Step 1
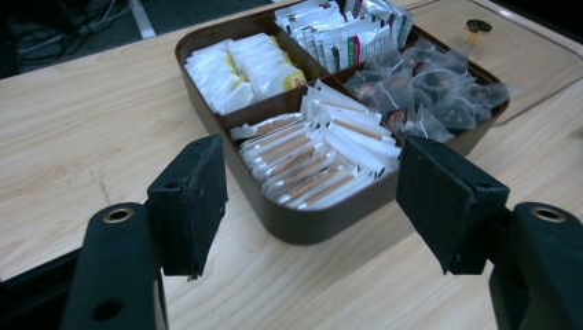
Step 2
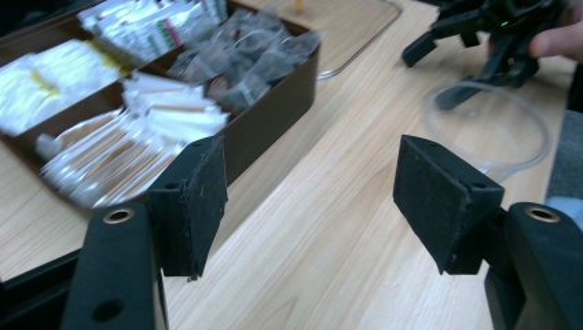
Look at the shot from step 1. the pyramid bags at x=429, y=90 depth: 27.4 centimetres
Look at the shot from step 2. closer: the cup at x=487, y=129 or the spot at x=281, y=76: the spot at x=281, y=76
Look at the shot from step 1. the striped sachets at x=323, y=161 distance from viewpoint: 23.6 centimetres
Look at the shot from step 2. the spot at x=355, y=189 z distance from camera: 25.4 centimetres
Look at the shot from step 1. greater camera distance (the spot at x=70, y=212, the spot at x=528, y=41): the spot at x=528, y=41
